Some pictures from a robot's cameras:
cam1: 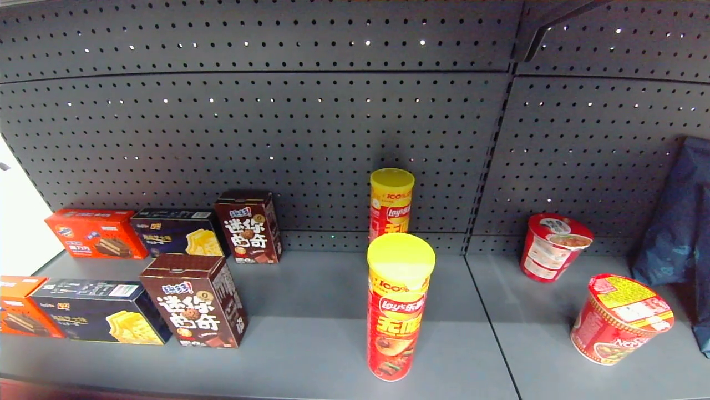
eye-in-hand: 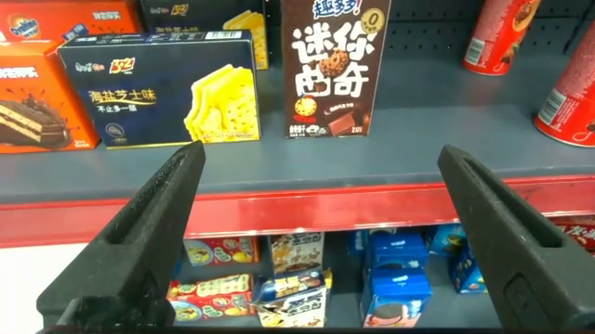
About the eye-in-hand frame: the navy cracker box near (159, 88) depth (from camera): 10.8 inches.
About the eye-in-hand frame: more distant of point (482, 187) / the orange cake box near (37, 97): The orange cake box near (37, 97).
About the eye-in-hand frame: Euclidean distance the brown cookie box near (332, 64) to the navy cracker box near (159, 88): 6.2 inches.
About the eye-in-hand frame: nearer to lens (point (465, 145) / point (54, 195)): Point (54, 195).
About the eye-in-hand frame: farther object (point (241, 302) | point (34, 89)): Point (241, 302).
